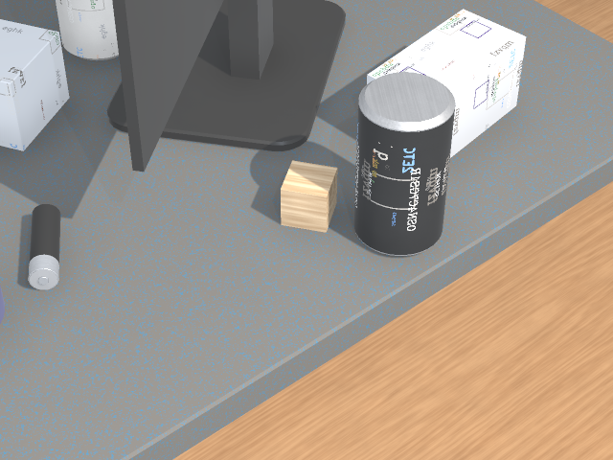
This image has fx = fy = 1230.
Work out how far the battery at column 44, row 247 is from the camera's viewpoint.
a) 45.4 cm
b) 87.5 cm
b)
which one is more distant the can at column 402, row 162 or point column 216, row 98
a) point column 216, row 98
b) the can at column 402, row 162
a)
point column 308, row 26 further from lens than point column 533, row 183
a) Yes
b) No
a)
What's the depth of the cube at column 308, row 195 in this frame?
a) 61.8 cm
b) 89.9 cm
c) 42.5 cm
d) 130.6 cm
b)
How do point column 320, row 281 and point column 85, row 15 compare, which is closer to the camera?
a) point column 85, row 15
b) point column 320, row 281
b)
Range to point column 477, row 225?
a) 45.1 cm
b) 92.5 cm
b)
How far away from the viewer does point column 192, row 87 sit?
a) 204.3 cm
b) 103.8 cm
b)
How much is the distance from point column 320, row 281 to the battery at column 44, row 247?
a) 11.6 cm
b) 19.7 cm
b)
